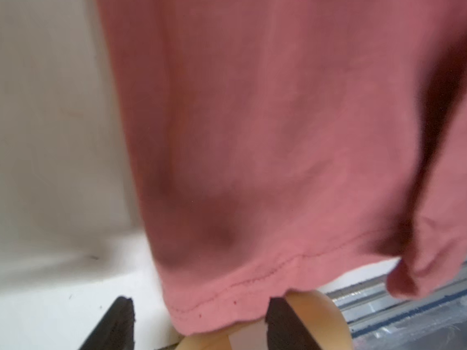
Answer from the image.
In the wrist camera view, aligning the jaws with the red cloth at (291, 27) takes a move of 2.1cm right and 8.4cm up.
In the gripper's forward direction, the gap from the tips to the red cloth at (291, 27) measures 0.7cm.
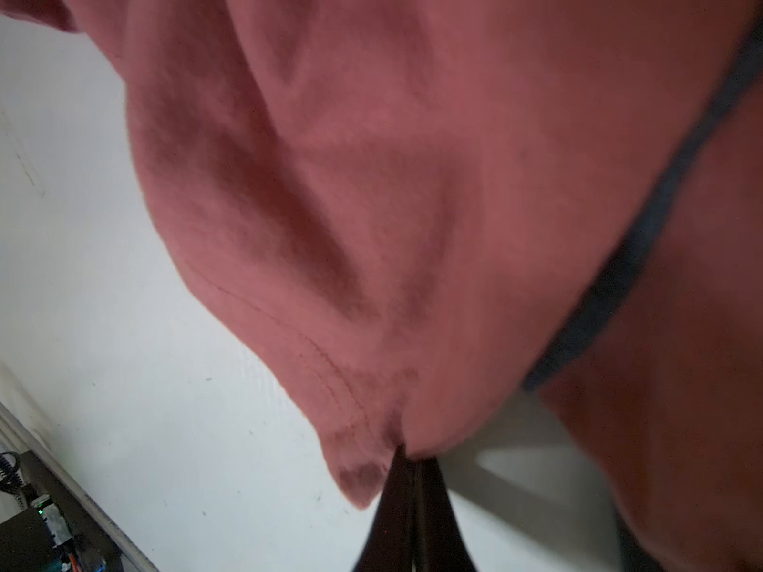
In the wrist camera view, aligning the jaws with the red cloth at (400, 163) takes a move of 0.1cm left and 7.8cm up.
In the gripper's forward direction, the gap from the tips to the red cloth at (400, 163) measures 0.8cm.
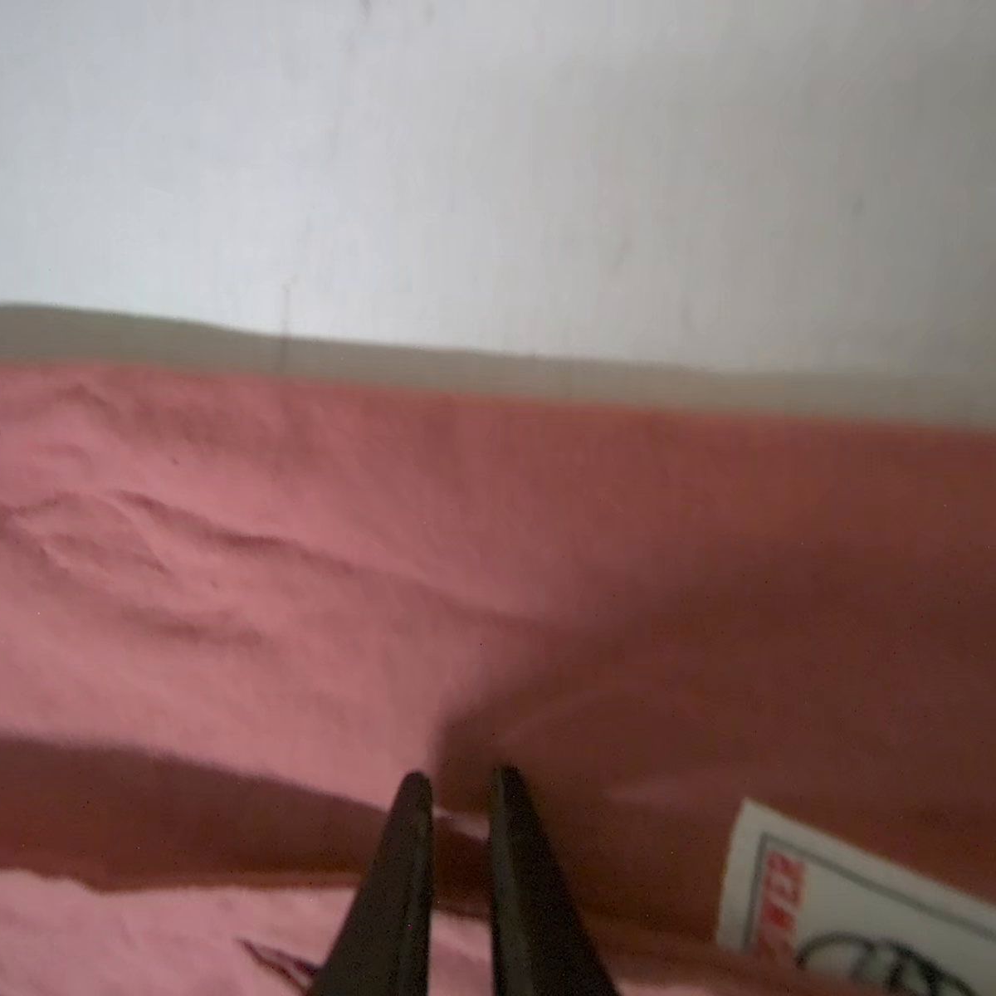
In the wrist camera view, aligning the jaws with the pink cloth at (104, 634) takes a move of 7.5cm left and 0.6cm up.
In the gripper's forward direction, the gap from the tips to the pink cloth at (104, 634) measures 3.4cm.
